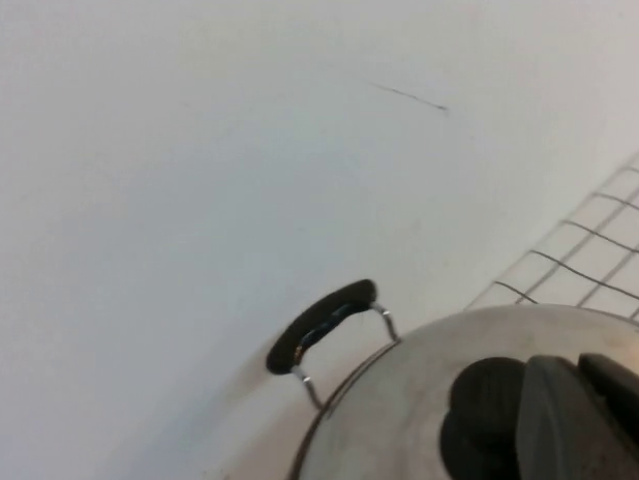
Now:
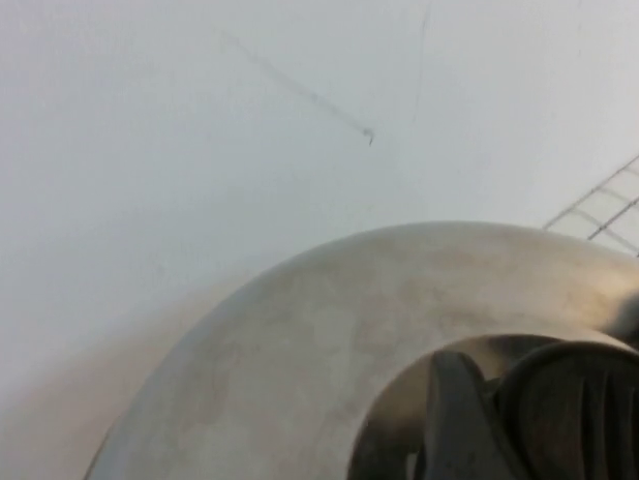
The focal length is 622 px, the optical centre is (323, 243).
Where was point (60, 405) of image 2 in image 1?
[253, 352]
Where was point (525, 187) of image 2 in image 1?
[597, 128]
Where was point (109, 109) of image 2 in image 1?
[251, 130]
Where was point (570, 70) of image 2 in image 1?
[609, 19]
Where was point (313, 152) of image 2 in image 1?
[400, 133]
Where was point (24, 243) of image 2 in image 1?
[213, 233]
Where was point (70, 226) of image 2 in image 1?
[239, 217]
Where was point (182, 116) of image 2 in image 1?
[299, 125]
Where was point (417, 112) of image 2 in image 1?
[477, 83]
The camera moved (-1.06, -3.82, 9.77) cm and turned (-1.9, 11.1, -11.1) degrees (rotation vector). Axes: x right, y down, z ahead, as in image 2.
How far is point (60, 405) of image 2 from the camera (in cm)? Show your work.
Match in image 1: (253, 352)
Lens distortion: small
Without the rotation = (253, 352) rotated by (1.9, -11.1, 11.1) degrees = (109, 307)
Disparity in y = 307 - 405 = -98 px
Pixels from centre = 307 - 243 = 64 px
Depth = (focal length · move down - pixels from centre · move ahead) / disparity = (622 · (-3.82) - 64 · 9.77) / (-98) = (-2376.04 - 625.28) / (-98) = -3001.32 / (-98) = 30.6 cm
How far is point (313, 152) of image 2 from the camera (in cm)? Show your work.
Match in image 1: (400, 133)
Lens distortion: small
Without the rotation = (400, 133) rotated by (1.9, -11.1, 11.1) degrees = (302, 118)
Disparity in y = 118 - 152 = -34 px
Pixels from centre = 118 - 243 = -125 px
Depth = (focal length · move down - pixels from centre · move ahead) / disparity = (622 · (-3.82) - (-125) · 9.77) / (-34) = (-2376.04 - (-1221.25)) / (-34) = -1154.79 / (-34) = 34.0 cm
